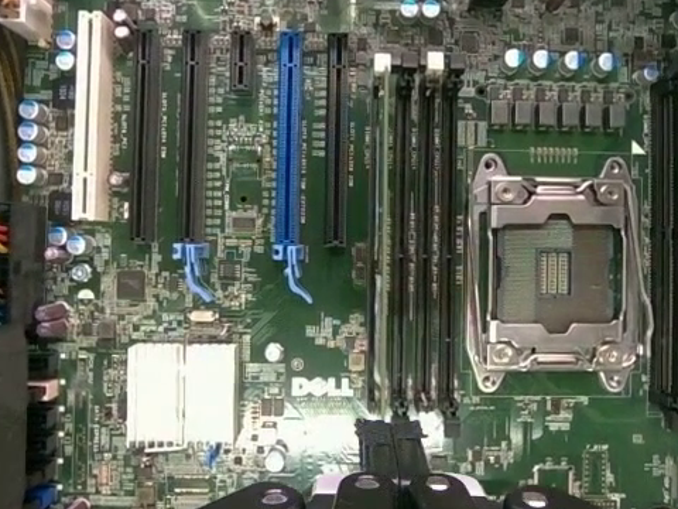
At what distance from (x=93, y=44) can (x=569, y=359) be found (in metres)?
0.242

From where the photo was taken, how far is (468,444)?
0.807 ft

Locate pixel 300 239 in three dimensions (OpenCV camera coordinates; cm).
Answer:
(-1.7, -0.7, 24.5)

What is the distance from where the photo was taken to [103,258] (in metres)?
0.246

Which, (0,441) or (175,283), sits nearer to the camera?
(0,441)

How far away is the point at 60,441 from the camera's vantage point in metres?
0.248

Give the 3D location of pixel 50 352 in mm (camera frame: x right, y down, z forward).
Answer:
(-125, 42, 246)

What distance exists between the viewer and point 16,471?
0.218 metres

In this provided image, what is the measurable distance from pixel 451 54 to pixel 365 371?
0.140 metres

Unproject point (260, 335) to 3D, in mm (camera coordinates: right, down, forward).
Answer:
(-34, 35, 246)

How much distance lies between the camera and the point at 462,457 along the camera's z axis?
0.806 ft

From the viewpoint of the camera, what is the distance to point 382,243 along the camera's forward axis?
24.1 centimetres

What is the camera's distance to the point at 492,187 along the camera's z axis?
240 millimetres

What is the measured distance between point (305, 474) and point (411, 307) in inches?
3.39

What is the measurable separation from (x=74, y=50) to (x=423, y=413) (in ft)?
0.710

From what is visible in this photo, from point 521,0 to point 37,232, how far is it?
0.768 ft

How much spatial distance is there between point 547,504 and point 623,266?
17.6 cm

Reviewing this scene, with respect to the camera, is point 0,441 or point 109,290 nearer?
point 0,441

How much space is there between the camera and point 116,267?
0.247 meters

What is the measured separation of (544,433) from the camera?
0.245 m
